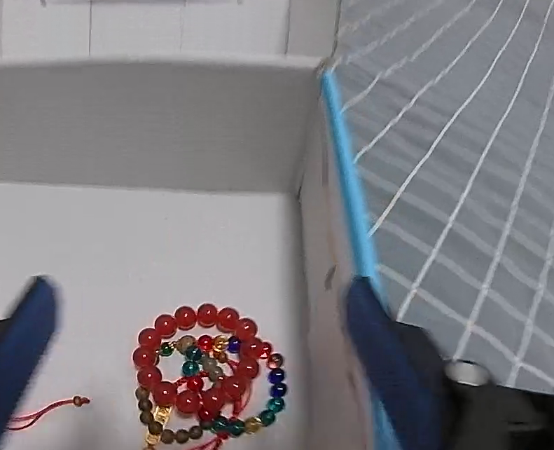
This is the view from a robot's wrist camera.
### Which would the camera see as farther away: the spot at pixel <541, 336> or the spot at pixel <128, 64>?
The spot at pixel <541, 336> is more distant.

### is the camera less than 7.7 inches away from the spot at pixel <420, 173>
no

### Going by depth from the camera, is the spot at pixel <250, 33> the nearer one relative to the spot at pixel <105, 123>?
no

